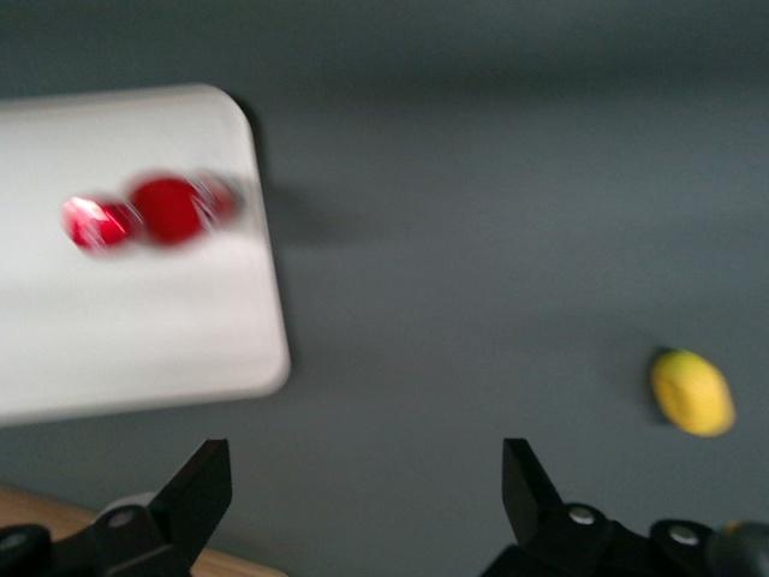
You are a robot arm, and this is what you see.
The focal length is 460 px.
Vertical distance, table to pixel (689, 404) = 4.0 cm
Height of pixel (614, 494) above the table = 0.0 cm
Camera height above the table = 40.6 cm
